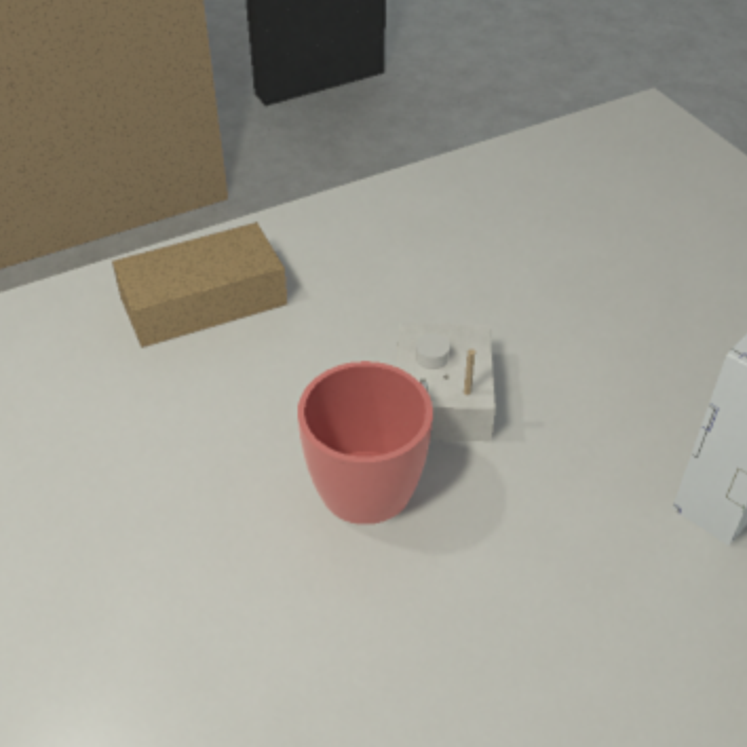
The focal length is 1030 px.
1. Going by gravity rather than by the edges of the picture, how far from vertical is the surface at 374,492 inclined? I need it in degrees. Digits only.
6
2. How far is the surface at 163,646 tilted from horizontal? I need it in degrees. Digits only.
0
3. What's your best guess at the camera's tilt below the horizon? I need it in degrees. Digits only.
46
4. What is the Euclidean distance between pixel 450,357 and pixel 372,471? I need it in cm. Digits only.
16.3
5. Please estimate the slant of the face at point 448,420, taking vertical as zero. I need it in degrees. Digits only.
0
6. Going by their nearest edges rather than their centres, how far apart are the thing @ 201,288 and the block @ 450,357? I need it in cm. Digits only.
11.7
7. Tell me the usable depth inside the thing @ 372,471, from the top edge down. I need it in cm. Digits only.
8.4
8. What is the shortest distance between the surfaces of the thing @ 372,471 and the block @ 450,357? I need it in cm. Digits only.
0.9
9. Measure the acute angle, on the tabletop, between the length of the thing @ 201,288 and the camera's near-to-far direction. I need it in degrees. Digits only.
66
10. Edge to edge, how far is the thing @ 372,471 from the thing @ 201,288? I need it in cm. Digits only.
16.9
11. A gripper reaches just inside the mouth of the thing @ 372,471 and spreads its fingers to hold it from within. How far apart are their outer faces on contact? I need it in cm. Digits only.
8.5
